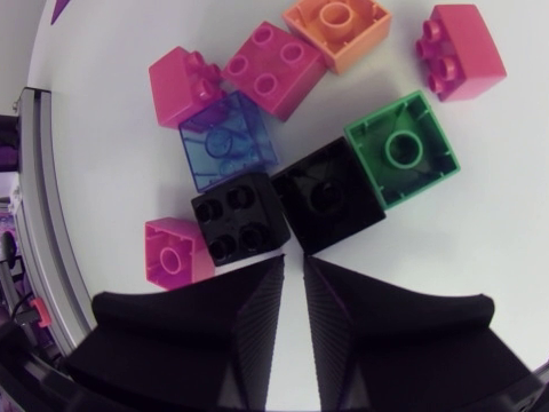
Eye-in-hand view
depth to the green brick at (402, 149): 8.7 cm
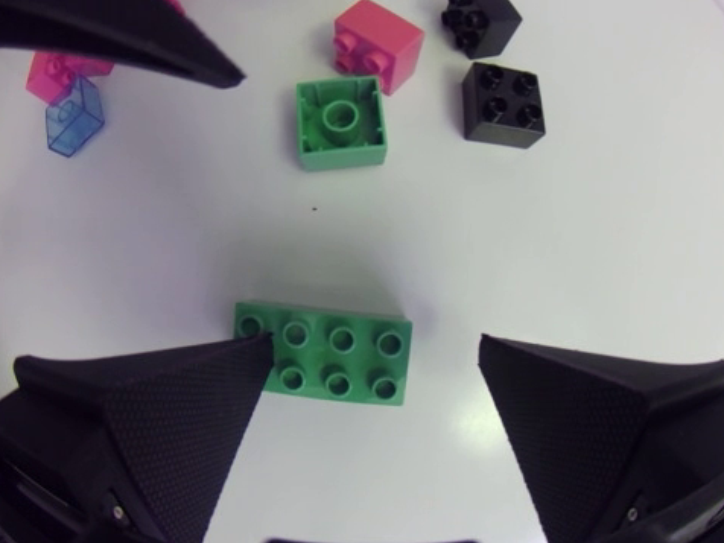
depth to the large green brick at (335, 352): 11.6 cm
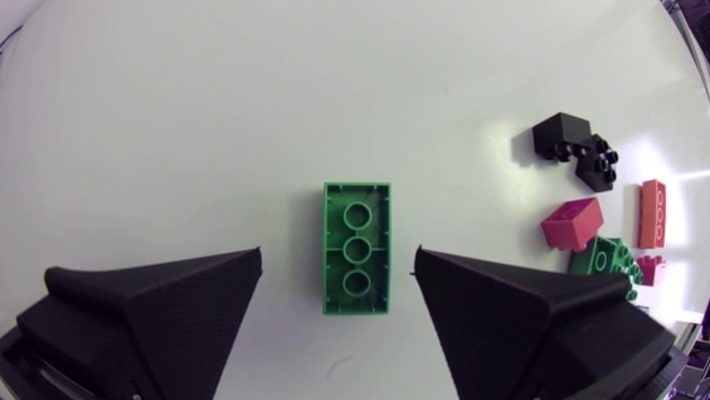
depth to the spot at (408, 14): 16.7 cm
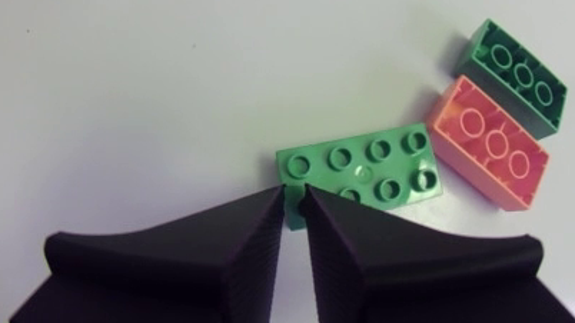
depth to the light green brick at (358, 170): 14.9 cm
